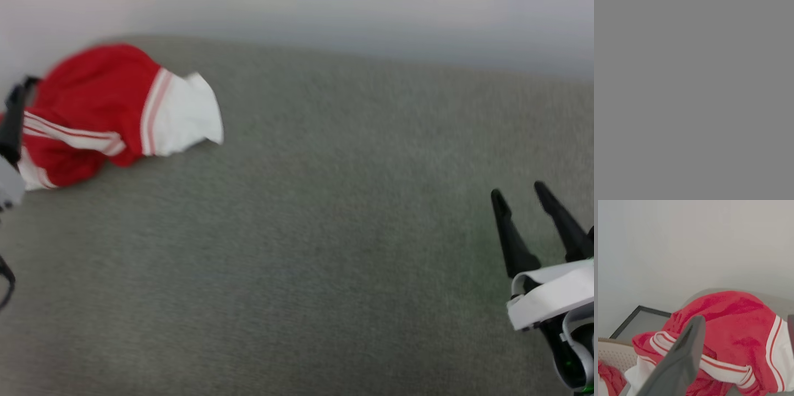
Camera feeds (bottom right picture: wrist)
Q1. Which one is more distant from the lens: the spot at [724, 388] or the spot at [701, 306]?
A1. spot at [701, 306]

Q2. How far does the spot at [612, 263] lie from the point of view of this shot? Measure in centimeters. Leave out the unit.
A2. 73.6

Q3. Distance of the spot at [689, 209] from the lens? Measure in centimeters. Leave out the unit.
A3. 53.3

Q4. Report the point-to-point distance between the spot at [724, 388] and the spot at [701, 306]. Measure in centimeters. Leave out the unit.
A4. 13.6

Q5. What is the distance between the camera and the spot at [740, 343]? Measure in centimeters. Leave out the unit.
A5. 30.5

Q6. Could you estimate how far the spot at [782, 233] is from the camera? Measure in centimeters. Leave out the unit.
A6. 45.2

